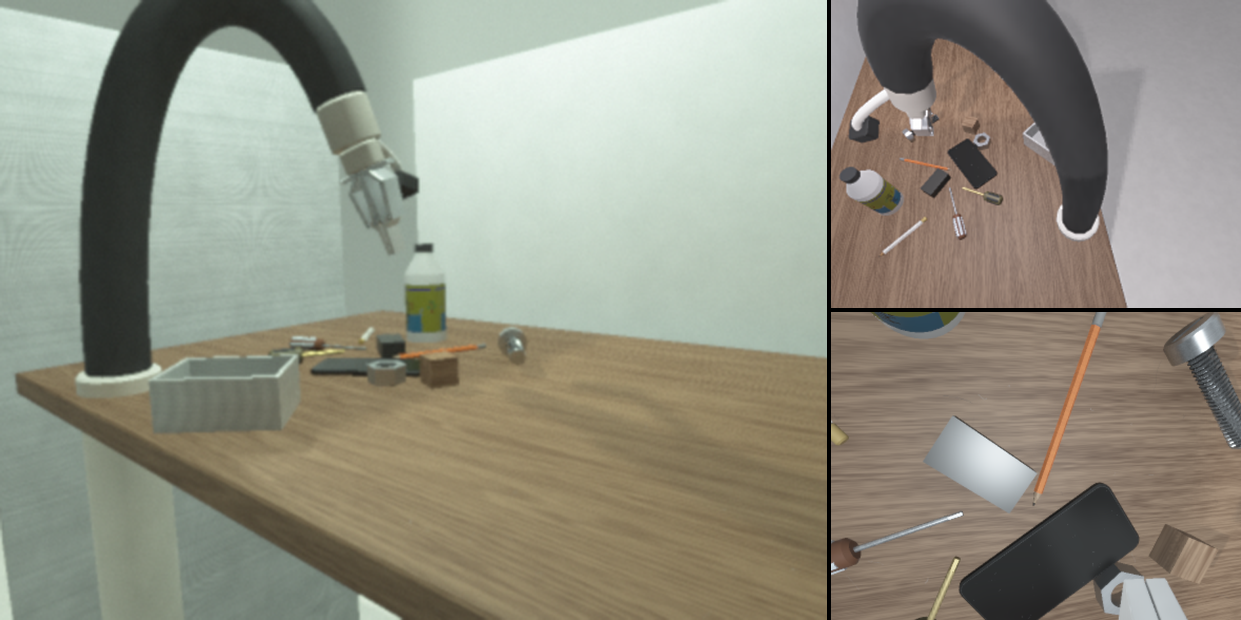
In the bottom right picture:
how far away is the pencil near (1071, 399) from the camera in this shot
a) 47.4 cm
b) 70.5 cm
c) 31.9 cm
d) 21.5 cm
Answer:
d) 21.5 cm
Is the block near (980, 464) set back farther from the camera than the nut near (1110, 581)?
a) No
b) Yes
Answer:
a) No
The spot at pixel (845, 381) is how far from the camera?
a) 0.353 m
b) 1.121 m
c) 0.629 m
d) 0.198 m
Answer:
d) 0.198 m
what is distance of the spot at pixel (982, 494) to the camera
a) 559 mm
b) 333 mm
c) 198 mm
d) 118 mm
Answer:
c) 198 mm
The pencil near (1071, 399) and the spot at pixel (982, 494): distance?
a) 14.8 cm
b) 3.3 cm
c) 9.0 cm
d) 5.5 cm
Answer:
c) 9.0 cm
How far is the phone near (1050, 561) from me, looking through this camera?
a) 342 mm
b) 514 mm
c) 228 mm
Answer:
c) 228 mm
